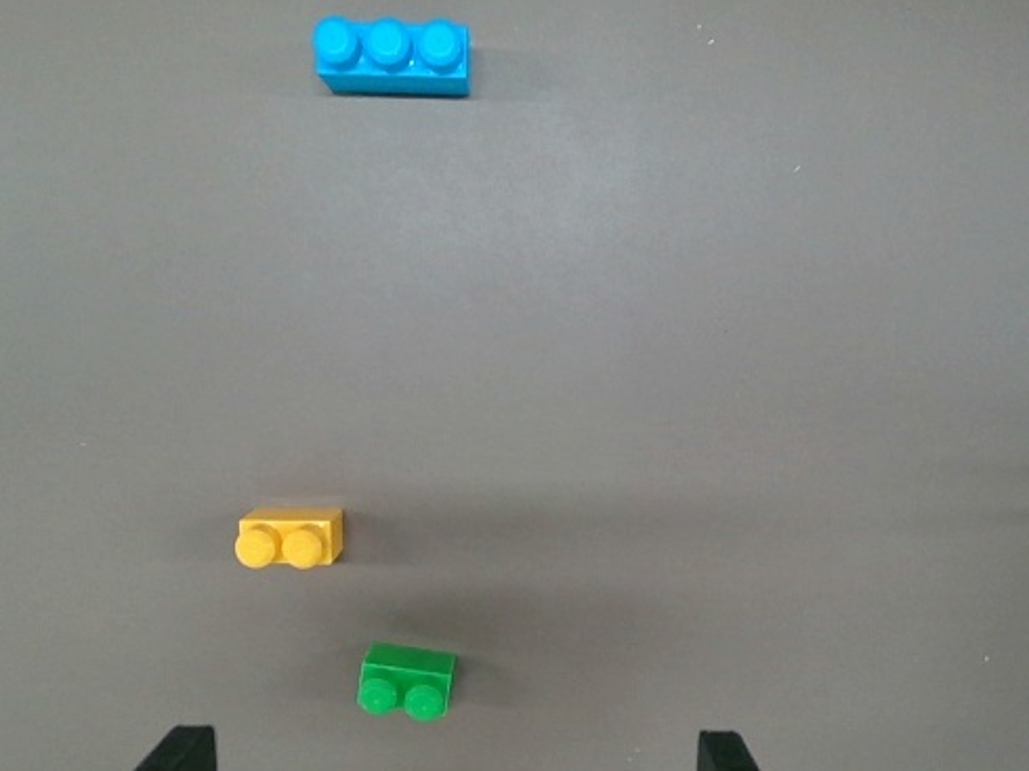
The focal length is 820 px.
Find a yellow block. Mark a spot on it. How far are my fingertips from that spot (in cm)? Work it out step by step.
Where the fingertips would meet: pixel (461, 747), depth ≈ 16.4 cm
Yellow block: pixel (303, 536), depth ≈ 52.7 cm
Ahead = object depth − fingertip depth = 52.7 − 16.4 = 36.3 cm
Right of the fingertips ≈ -12.5 cm
Down from the fingertips ≈ 0.1 cm
Straight-line distance = √(ahead² + right² + down²) = √(36.3² + (-12.5)² + 0.1²) = 38.4 cm
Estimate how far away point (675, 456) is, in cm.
57.8
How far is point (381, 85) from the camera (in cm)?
52.2
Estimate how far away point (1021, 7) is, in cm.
53.2
